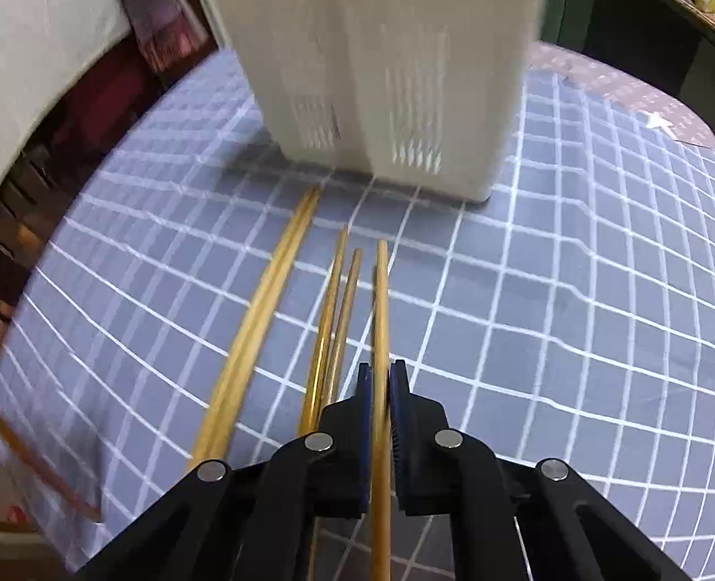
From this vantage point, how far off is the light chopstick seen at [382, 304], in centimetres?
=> 15.2 centimetres
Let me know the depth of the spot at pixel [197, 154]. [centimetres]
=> 22.9 centimetres
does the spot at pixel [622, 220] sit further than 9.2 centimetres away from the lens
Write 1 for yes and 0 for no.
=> 1
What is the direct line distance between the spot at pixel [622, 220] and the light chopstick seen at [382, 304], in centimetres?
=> 15.4 centimetres
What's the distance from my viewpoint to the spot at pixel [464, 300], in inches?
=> 5.9 inches
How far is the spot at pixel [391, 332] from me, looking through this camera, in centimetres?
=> 15.0 centimetres
